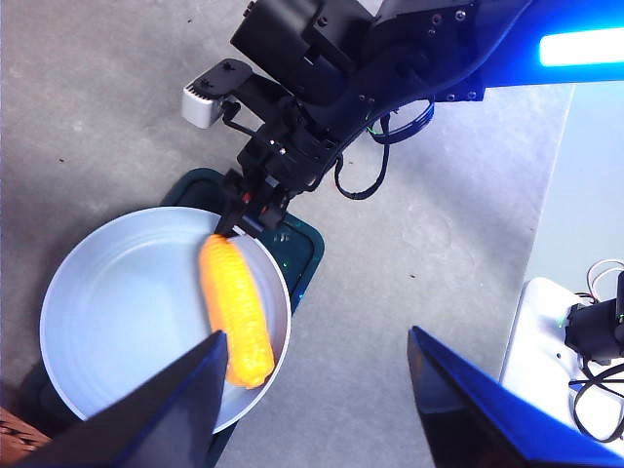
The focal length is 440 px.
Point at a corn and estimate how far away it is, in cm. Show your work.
Pixel: (236, 308)
Opposite edges: (212, 235), (258, 386)
Span in pixels = √((258 - 212)² + (386 - 235)²) = 158 px
True span ≈ 14.4 cm
Depth = focal length × true span / span in pixels = 440 × 14.4 / 158 = 40.1 cm
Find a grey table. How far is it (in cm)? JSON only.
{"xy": [98, 97], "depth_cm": 47.2}
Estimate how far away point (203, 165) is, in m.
0.477
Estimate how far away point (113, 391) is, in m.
0.369
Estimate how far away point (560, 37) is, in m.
0.222
